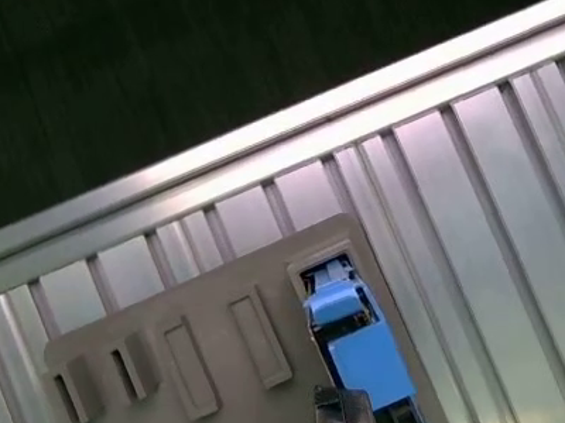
Query: If I'm looking through this camera, how far away is the point at column 407, row 44?
(A) 0.146 meters
(B) 0.288 meters
(C) 1.130 meters
(D) 0.571 meters
Result: C
Query: Could you tell me how far apart the point at column 512, row 341 and the point at column 273, row 83 really are?
(A) 0.194 meters
(B) 0.091 meters
(C) 0.889 meters
(D) 0.416 meters
Result: C
Query: Give me the depth of the point at column 259, row 75.
(A) 0.563 meters
(B) 1.145 meters
Result: B
Query: Please tell me the depth of the point at column 134, row 392 as seen from the camera.
(A) 0.681 meters
(B) 1.422 meters
(C) 0.326 meters
(D) 2.970 meters
Result: C
